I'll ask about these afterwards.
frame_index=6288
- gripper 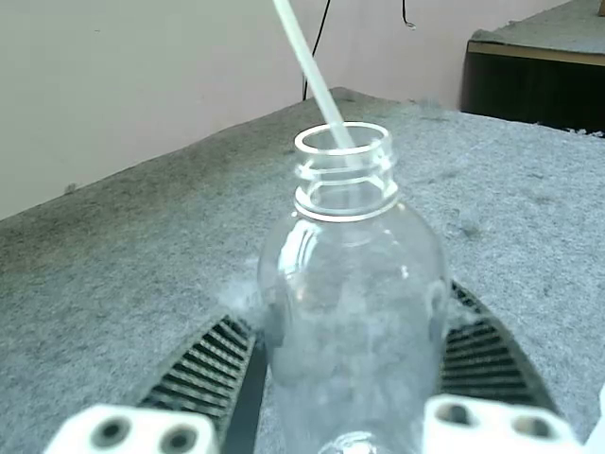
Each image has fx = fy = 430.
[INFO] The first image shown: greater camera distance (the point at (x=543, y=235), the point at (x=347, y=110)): point at (x=347, y=110)
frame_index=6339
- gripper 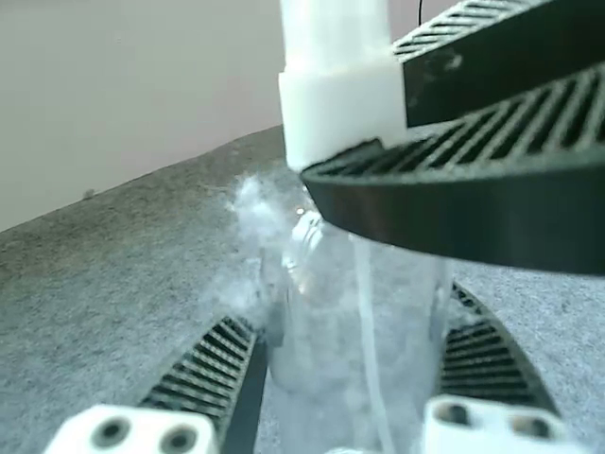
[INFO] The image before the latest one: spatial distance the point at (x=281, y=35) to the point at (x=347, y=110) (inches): 6
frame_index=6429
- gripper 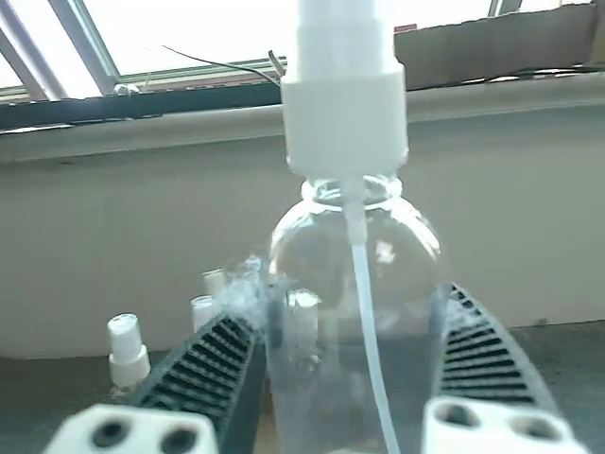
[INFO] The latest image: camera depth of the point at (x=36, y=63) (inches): 22
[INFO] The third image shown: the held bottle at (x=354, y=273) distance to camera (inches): 4
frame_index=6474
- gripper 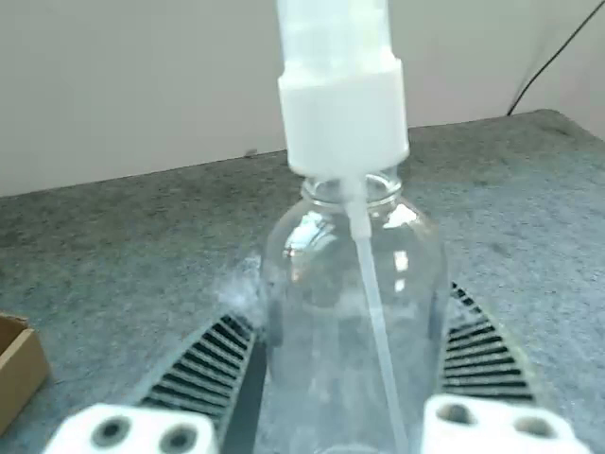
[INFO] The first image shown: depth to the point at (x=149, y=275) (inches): 14
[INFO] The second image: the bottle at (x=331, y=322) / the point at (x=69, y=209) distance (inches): 18
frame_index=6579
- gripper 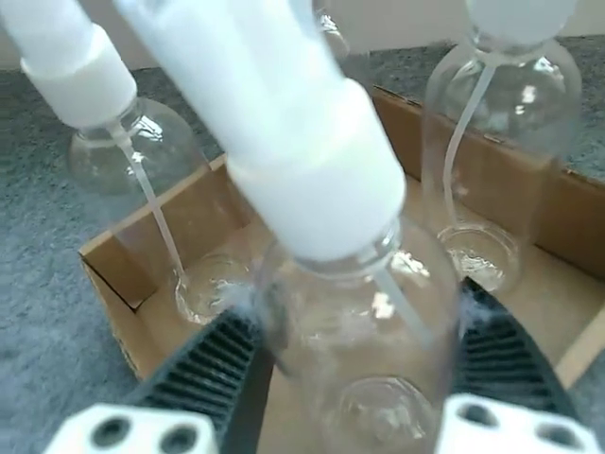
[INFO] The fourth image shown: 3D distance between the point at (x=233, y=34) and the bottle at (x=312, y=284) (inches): 13
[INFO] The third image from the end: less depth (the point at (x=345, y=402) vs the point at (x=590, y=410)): point at (x=345, y=402)
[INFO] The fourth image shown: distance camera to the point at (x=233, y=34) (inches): 15
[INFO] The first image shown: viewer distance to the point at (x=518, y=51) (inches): 41
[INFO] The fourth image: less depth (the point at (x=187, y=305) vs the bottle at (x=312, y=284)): bottle at (x=312, y=284)
